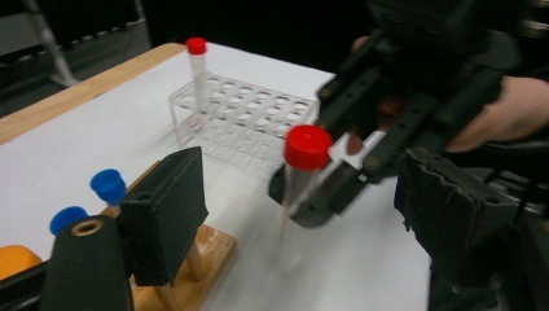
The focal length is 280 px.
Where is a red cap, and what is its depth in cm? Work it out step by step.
Location: (307, 138)
Endpoints: (303, 170), (312, 125)
Size in pixels = √((312 − 303)² + (170 − 125)²) = 46 px
Physical size ≈ 2.1 cm
Distance = focal length × physical size ÷ size in pixels = 280 × 2.1 ÷ 46 = 12.8 cm
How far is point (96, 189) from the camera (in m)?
0.155
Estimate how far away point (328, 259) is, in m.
0.260
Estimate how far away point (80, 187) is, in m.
0.307
